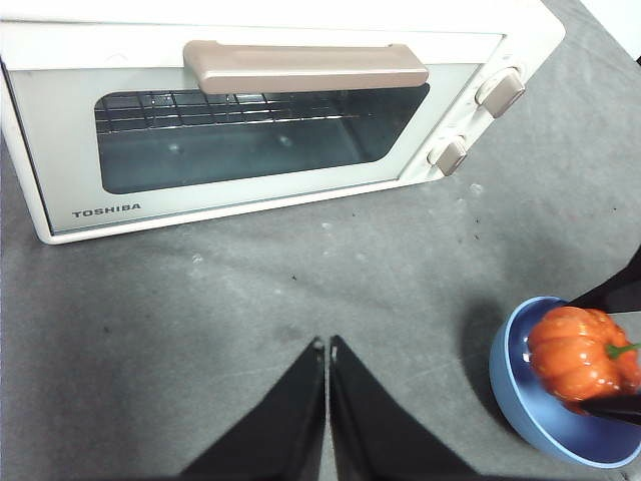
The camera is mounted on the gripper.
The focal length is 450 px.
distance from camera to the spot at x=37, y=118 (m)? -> 0.223 m.
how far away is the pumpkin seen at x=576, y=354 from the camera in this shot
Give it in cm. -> Roughly 33.2 cm from the viewpoint.
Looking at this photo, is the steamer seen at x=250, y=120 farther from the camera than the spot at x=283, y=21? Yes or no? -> yes
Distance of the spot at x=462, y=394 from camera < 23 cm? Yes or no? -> no
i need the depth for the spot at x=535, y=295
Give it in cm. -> 47.4 cm or so.
